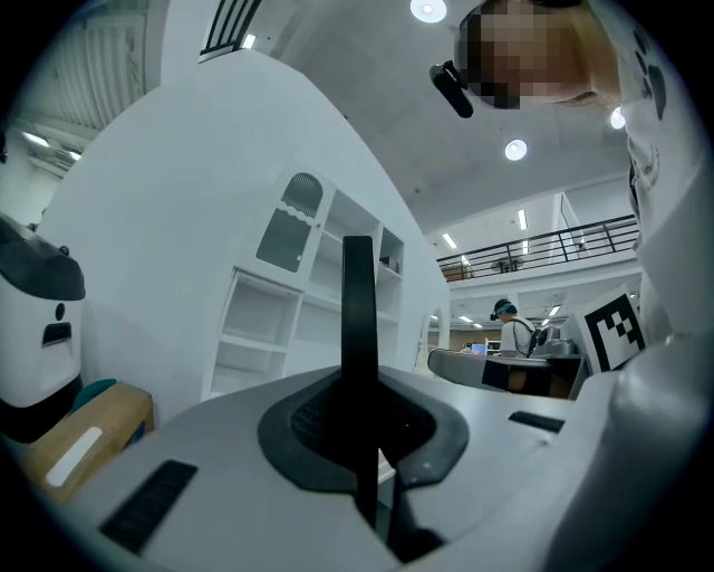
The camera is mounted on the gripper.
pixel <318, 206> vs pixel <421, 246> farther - pixel <421, 246>
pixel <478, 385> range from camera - 0.104 m
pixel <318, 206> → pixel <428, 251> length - 1.812 m
